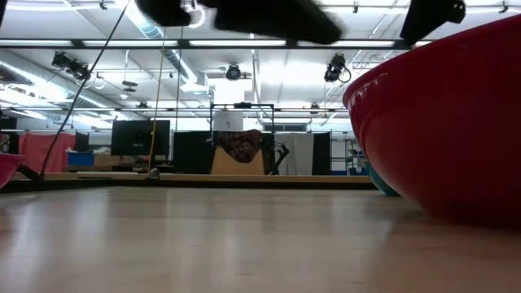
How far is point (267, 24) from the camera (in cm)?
18.0
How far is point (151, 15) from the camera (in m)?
0.146
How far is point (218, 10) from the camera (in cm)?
17.0
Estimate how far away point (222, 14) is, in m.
0.171
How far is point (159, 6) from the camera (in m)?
0.139
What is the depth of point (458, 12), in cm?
40.0
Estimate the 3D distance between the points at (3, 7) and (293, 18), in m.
0.442
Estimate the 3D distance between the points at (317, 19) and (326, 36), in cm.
1.2
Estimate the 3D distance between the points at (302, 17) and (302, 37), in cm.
1.2
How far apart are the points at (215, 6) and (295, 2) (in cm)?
7.4
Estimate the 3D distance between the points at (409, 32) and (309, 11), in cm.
27.3
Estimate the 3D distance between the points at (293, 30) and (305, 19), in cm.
1.0
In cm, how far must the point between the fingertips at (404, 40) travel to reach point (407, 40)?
1.5
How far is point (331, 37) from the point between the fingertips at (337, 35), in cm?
1.9
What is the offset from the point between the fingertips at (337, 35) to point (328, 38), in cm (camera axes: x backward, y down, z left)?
1.4, 0.8, 1.0
